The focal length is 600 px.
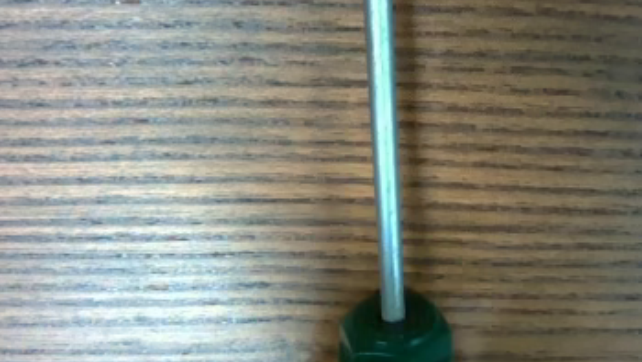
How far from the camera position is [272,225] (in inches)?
3.35

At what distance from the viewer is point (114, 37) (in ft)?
0.25

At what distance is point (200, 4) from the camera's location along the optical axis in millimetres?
74

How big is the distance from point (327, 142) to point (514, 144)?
25 mm

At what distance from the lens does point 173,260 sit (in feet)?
0.29

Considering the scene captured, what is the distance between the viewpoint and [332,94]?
0.08 meters

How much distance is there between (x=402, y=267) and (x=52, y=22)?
0.05 meters

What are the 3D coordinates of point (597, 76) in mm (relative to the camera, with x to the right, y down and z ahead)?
(35, -13, 72)

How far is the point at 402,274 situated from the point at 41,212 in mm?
51

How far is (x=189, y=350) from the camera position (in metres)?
0.10

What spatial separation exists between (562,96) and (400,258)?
30mm

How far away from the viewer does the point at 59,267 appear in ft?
0.30

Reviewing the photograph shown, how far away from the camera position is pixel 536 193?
0.08 m

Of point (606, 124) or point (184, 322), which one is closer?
point (606, 124)

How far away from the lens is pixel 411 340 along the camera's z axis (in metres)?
0.08

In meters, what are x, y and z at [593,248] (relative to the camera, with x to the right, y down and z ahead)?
(0.039, 0.010, 0.081)

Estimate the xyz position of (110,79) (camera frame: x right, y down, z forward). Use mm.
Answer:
(-26, -12, 79)

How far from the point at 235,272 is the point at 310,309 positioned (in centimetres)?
1.2

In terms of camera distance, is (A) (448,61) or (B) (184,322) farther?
(B) (184,322)

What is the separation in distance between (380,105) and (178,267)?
0.129 feet
